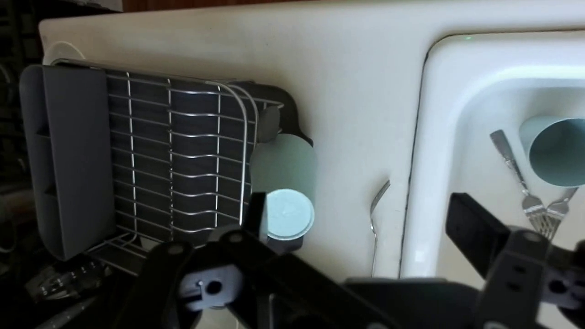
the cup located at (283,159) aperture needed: 6.3 cm
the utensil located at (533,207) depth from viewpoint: 45.1 cm
